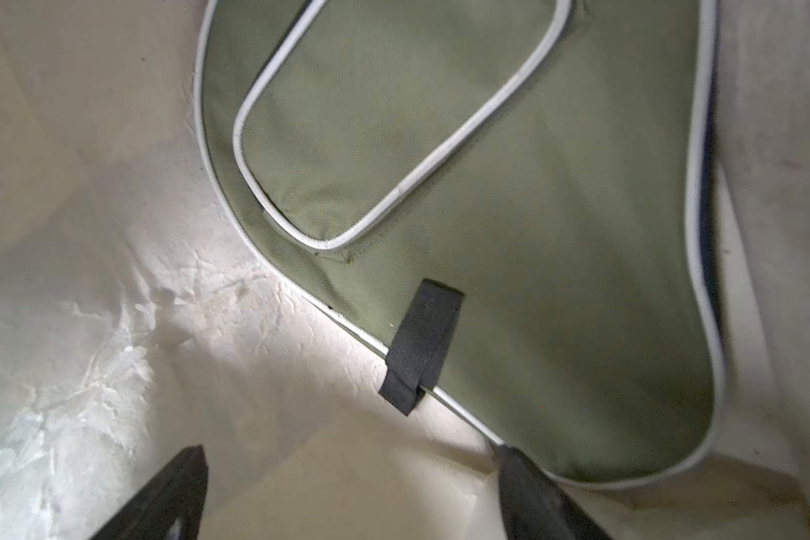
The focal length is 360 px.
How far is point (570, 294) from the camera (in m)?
0.161
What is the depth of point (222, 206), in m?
0.234
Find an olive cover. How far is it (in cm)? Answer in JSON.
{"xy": [522, 229], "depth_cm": 16.2}
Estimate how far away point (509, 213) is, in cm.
16.3
